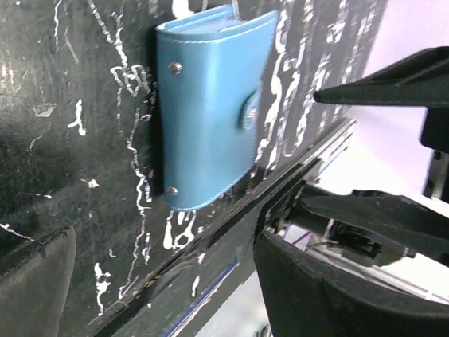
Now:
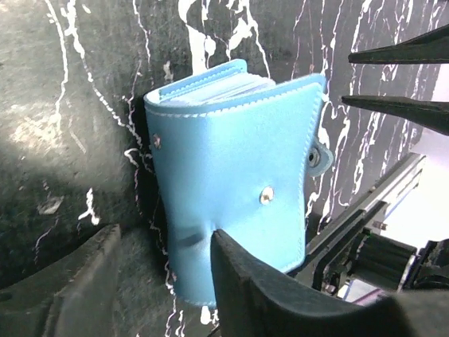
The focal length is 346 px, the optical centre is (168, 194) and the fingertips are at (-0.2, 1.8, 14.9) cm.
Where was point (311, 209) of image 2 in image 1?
[261, 154]
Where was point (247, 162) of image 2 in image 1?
[231, 85]
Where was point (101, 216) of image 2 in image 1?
[87, 128]
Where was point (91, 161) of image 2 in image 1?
[82, 73]
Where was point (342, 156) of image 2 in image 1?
[290, 108]
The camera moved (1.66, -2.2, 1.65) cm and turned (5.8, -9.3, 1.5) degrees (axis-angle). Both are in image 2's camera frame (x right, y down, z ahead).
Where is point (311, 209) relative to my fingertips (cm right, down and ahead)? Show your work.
Same point in image 1: (261, 154)
Lens distortion: small
With the camera's turn undone = (261, 154) rotated by (-5.8, 9.3, -1.5) degrees = (323, 185)
Disparity in y = 185 - 209 = -24 px
Pixels from centre = 185 - 194 = -9 px
Depth = (focal length · move down - pixels from centre · move ahead) / disparity = (346 · (-2.2) - (-9) · 1.65) / (-24) = (-761.2 - (-14.85)) / (-24) = -746.35 / (-24) = 31.1 cm
Right of the camera = (x - centre x) · depth / focal length = (311 - 168) · 31.1 / 346 = 12.9 cm
Down from the camera = (y - centre y) · depth / focal length = (209 - 194) · 31.1 / 346 = 1.3 cm
Offset = (right, down, depth) - fingertips = (12.9, 1.3, 31.1) - (-0.2, 1.8, 14.9) = (13.1, -0.5, 16.2) cm
Would the fingertips close on that exact spot? no
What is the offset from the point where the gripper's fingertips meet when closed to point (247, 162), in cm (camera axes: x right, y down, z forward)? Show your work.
Same point in image 1: (231, 85)
Lens distortion: small
With the camera's turn undone = (231, 85) rotated by (-5.8, 9.3, -1.5) degrees = (286, 116)
Disparity in y = 116 - 162 = -46 px
Pixels from centre = 116 - 194 = -78 px
Depth = (focal length · move down - pixels from centre · move ahead) / disparity = (346 · (-2.2) - (-78) · 1.65) / (-46) = (-761.2 - (-128.7)) / (-46) = -632.5 / (-46) = 13.8 cm
Right of the camera = (x - centre x) · depth / focal length = (247 - 168) · 13.8 / 346 = 3.2 cm
Down from the camera = (y - centre y) · depth / focal length = (162 - 194) · 13.8 / 346 = -1.3 cm
Offset = (right, down, depth) - fingertips = (3.2, -1.3, 13.8) - (-0.2, 1.8, 14.9) = (3.4, -3.1, -1.1) cm
Would the fingertips close on that exact spot? no
